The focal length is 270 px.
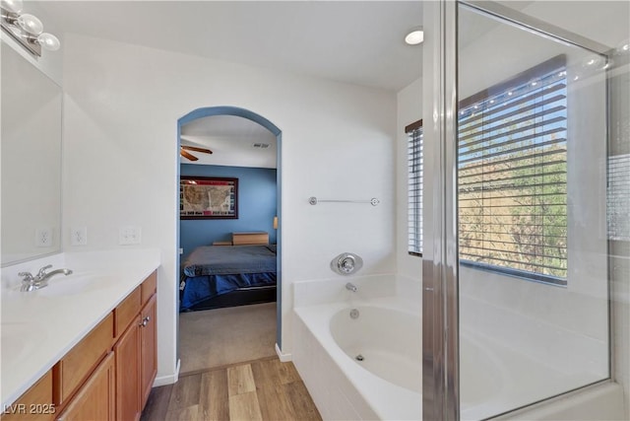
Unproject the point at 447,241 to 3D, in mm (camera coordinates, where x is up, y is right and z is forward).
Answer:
(-85, 370, 744)

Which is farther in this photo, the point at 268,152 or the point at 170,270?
the point at 268,152

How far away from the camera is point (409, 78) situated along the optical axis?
90.6 inches

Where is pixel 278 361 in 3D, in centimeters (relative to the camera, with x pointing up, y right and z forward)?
(-125, -31, 220)

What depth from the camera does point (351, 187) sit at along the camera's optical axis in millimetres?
2418

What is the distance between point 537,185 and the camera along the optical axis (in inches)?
47.2

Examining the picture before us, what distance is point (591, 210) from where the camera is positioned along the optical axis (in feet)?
3.84

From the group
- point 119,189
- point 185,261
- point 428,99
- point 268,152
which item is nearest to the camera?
point 428,99

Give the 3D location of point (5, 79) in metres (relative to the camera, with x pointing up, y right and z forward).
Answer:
(0.63, -1.50, 1.29)

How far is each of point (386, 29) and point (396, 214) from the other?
4.96ft

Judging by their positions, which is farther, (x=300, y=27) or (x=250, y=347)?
(x=250, y=347)

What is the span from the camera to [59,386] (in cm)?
75

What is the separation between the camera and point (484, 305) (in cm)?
116

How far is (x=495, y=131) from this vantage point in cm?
119

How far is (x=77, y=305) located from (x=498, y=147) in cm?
187

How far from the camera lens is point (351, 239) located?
2.41 metres

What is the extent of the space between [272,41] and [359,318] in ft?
7.21

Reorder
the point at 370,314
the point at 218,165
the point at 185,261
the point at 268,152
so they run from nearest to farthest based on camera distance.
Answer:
the point at 370,314 < the point at 185,261 < the point at 268,152 < the point at 218,165

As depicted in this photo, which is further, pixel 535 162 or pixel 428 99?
pixel 535 162

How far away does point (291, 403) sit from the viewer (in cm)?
172

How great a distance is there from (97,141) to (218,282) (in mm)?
2057

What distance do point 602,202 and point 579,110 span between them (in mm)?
419

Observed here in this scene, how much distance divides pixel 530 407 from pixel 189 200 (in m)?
5.88
